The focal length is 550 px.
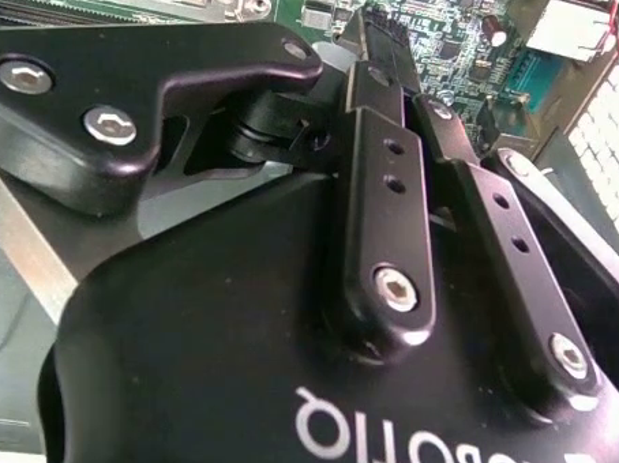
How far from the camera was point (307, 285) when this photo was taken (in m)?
0.067

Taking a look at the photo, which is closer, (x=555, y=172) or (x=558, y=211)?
(x=558, y=211)

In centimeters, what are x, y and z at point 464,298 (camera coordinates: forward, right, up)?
(7.8, 2.2, -1.0)

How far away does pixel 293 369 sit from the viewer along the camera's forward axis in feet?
0.190

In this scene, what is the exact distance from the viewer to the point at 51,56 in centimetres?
7.4

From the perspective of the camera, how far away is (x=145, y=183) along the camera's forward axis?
0.245ft

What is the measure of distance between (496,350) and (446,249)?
0.019 m

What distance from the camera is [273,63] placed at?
0.326 ft

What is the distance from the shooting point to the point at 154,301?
5.8 cm

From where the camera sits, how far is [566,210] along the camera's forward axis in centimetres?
10.8

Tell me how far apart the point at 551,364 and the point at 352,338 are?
2.5 centimetres

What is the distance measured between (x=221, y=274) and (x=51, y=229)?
0.080ft

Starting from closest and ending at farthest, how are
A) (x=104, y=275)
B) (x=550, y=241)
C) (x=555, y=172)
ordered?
1. (x=104, y=275)
2. (x=550, y=241)
3. (x=555, y=172)

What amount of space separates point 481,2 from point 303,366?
181 millimetres

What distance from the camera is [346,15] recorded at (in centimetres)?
20.0

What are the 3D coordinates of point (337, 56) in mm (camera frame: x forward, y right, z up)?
(122, 6, 40)

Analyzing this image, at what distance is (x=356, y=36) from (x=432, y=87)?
0.097 meters

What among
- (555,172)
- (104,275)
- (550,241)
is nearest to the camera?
(104,275)

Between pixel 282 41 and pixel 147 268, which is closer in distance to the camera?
pixel 147 268

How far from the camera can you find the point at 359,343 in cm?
6.2

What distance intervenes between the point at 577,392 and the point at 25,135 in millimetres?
74

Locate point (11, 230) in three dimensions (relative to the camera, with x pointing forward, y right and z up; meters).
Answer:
(0.074, -0.041, 0.000)
